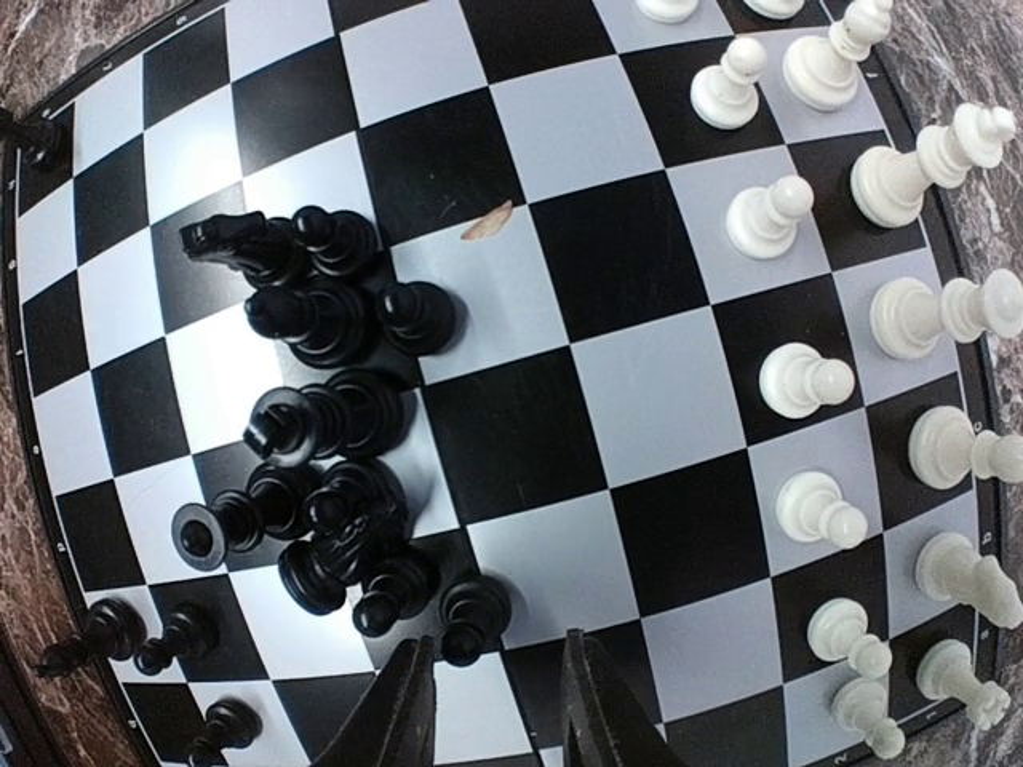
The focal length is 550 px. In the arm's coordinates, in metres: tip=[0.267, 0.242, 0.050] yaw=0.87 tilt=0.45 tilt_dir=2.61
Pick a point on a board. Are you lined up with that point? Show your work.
Board: at (595, 456)
Where the gripper would land: (504, 630)
Gap right in the picture ≈ 0.019 m
Gap up in the picture ≈ 0.037 m
Picture right, in the arm's axes = (cos(yaw), sin(yaw)) = (cos(0.87), sin(0.87)) = (0.645, 0.764)
Picture up, in the arm's axes = (-sin(yaw), cos(yaw)) = (-0.764, 0.645)
Move = gap right * picture right + gap up * picture up = 0.019 * (0.645, 0.764) + 0.037 * (-0.764, 0.645) = (-0.016, 0.038) m
Goal = tip + move = (0.267, 0.242) + (-0.016, 0.038) = (0.251, 0.280) m
Distance to move = sqrt((-0.016)^2 + 0.038^2) = 0.041 m
Lined up (within 0.02 m)? 0.041 >= 0.02, so no
